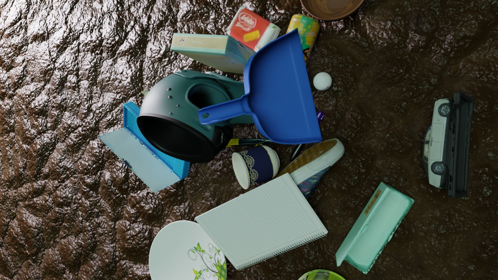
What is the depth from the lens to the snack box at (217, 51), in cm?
79.3
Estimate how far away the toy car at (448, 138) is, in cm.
67.8
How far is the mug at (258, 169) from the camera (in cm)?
82.3
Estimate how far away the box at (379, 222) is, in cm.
71.2
